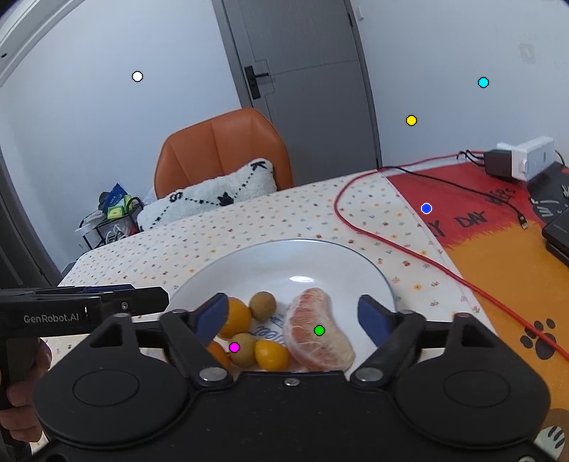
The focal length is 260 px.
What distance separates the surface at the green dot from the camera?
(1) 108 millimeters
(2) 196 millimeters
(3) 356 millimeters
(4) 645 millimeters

2

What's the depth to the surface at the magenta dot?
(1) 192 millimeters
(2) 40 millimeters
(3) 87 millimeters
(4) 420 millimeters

1

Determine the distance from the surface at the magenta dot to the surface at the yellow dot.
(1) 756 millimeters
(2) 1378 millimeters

2

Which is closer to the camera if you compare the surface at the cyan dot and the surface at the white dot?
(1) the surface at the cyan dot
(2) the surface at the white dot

1

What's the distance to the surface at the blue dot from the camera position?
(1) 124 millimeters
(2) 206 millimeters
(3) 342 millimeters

3

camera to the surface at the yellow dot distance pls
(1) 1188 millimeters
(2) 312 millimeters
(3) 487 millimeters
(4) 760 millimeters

1

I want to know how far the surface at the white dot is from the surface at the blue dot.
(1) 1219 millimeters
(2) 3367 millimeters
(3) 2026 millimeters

3

